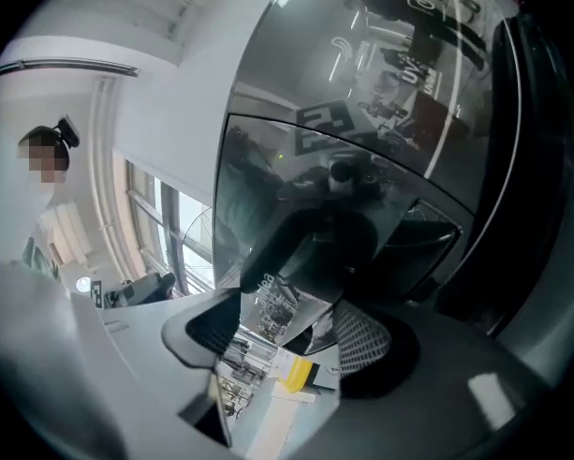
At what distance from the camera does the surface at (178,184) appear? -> 1.07 m
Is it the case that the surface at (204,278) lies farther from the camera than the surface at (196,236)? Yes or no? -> yes
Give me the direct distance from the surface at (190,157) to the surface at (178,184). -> 0.31 m
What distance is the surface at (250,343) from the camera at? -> 2.36 m
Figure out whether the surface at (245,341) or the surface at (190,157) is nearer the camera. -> the surface at (190,157)
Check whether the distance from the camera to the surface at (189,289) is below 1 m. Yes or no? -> no
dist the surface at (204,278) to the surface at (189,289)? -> 0.75 m
